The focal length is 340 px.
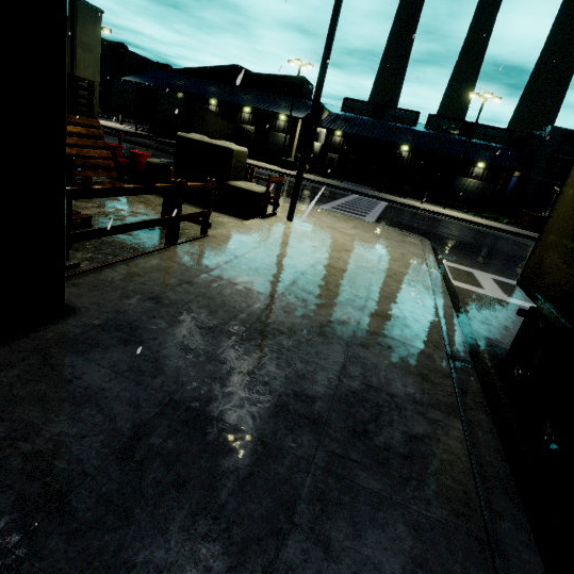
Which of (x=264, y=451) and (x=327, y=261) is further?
(x=327, y=261)

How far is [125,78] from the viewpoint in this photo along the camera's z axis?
41167 millimetres

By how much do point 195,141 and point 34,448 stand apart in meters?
9.30

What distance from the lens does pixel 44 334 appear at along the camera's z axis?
10.8 ft

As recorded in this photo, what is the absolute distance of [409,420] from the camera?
10.8ft

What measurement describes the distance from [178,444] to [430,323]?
4413 millimetres

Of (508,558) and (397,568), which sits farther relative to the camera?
(508,558)

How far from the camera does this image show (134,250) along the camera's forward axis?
19.9 feet

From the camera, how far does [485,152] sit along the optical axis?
3863 centimetres

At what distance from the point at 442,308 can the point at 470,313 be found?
4.60 feet

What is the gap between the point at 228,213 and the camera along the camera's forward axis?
401 inches

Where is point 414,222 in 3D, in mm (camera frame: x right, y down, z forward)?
(7595, -3893, 19860)

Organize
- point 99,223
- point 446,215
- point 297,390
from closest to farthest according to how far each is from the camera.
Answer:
1. point 297,390
2. point 99,223
3. point 446,215

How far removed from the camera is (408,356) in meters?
4.42

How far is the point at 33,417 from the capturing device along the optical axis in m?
2.48

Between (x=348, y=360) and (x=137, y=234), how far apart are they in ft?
16.6

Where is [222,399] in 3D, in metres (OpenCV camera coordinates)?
(-0.56, 0.97, 3.03)

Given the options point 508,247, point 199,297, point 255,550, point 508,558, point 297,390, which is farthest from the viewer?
point 508,247

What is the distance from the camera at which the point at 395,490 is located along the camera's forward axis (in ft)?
8.43

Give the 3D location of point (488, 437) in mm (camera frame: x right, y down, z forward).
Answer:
(1915, 1418, 3284)

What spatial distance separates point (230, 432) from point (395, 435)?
146 centimetres

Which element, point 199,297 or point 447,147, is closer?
point 199,297

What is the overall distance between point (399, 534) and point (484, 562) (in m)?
0.54
